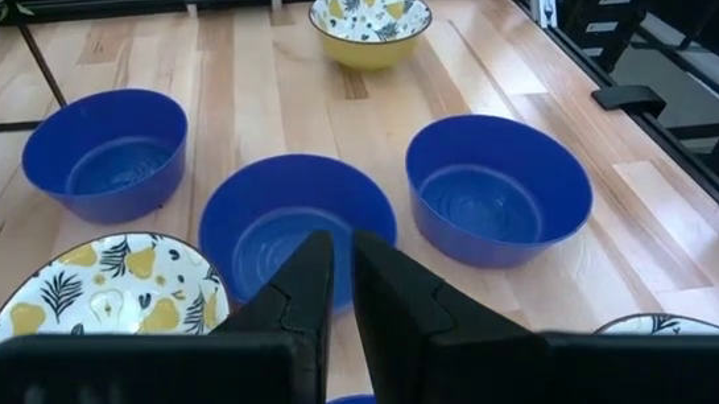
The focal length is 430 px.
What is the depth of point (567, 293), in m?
0.28
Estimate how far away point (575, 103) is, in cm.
42.4
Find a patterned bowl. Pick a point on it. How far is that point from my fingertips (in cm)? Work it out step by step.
Where the fingertips would meet: pixel (344, 250), depth ≈ 11.0 cm
Patterned bowl: pixel (133, 283), depth ≈ 26.5 cm
Ahead = object depth − fingertip depth = 26.5 − 11.0 = 15.5 cm
Right of the fingertips ≈ -11.7 cm
Down from the fingertips ≈ 4.8 cm
Total distance = √(ahead² + right² + down²) = √(15.5² + (-11.7)² + 4.8²) = 20.0 cm
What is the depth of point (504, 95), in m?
0.43
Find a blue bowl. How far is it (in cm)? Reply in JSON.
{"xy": [500, 182], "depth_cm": 34.8}
